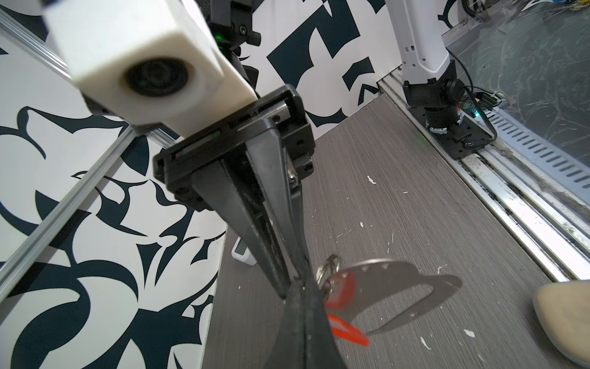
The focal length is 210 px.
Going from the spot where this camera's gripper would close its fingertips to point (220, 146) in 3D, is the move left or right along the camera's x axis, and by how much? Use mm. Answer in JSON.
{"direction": "left", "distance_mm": 47}

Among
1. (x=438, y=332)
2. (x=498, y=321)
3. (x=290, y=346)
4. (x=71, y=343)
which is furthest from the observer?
(x=71, y=343)

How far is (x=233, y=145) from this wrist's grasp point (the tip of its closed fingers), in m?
0.081

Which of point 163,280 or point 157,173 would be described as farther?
point 163,280

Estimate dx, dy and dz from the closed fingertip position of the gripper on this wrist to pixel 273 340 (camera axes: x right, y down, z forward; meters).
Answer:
(-0.062, 0.278, 0.347)

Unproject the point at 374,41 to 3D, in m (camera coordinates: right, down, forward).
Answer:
(0.223, -0.391, 0.641)

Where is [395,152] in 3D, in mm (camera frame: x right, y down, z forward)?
(233, -56, 517)

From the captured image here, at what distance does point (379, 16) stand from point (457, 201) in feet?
1.744

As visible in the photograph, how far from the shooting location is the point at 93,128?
0.591 metres

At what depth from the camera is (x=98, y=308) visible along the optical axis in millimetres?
445

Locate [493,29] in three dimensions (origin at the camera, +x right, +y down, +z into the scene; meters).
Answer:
(0.502, -0.361, 0.540)

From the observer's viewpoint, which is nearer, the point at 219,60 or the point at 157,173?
the point at 219,60

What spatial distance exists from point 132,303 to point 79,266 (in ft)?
0.450

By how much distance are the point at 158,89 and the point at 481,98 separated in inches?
23.60

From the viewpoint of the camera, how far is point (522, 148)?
14.19 inches

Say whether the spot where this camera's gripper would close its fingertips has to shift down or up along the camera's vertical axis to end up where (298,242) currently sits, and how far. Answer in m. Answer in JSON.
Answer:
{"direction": "up", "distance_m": 0.018}

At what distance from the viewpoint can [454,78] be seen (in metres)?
0.375

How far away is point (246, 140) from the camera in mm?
117

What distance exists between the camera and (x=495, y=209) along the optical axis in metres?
0.339

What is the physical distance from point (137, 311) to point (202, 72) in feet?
2.153

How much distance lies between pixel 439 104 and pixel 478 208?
18.7 centimetres

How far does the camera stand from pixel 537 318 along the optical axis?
10.05 inches

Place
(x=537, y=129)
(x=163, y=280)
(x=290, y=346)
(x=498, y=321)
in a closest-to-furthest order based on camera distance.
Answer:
(x=290, y=346)
(x=498, y=321)
(x=537, y=129)
(x=163, y=280)

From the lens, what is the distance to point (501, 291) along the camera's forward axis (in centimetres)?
28.6

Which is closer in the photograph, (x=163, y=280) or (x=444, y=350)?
(x=444, y=350)

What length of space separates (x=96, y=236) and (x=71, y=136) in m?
0.261

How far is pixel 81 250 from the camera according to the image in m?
0.463
